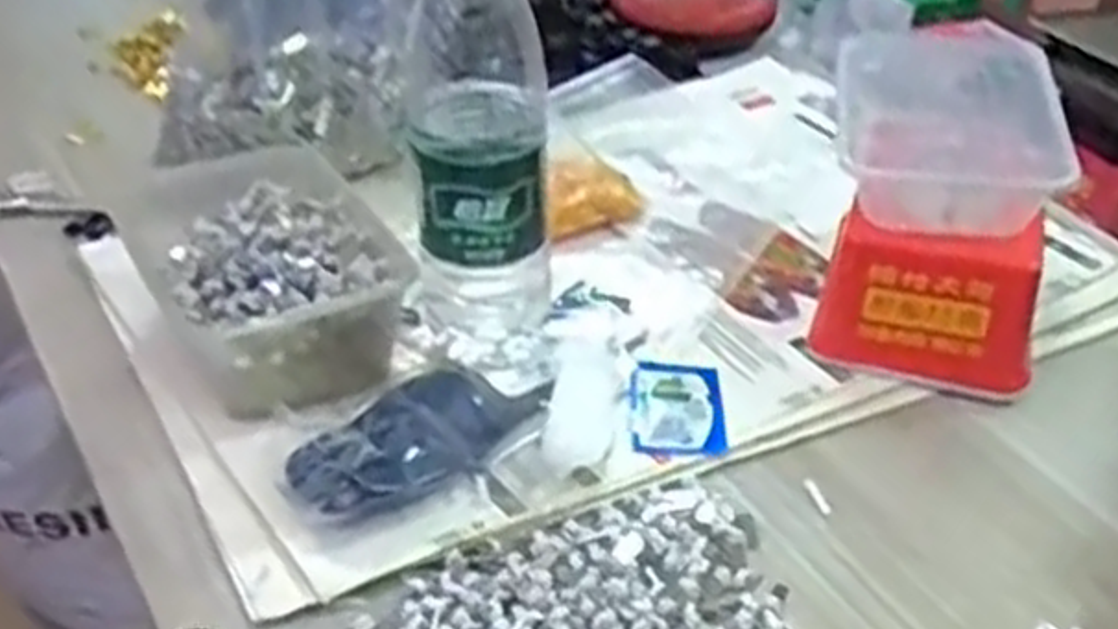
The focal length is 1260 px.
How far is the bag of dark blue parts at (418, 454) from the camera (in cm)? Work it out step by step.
Endpoints: (304, 505), (550, 382)
Actual size: about 12.7 cm
Size in the image = sqrt((550 - 304)^2 + (505 - 382)^2) = 275 px
Depth = focal length * actual size / size in the image = 1260 * 12.7 / 275 = 58.2 cm
